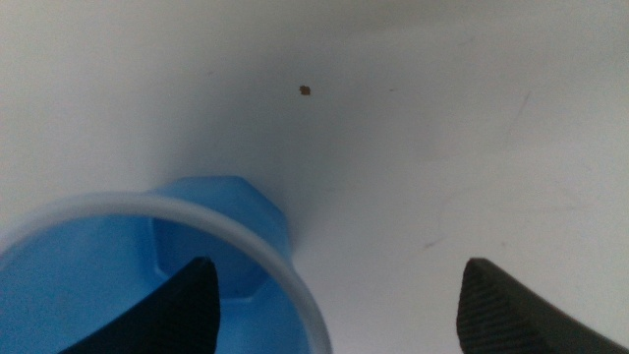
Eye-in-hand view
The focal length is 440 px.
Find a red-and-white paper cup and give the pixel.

This photo doesn't show any red-and-white paper cup.

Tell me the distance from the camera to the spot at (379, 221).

152 millimeters

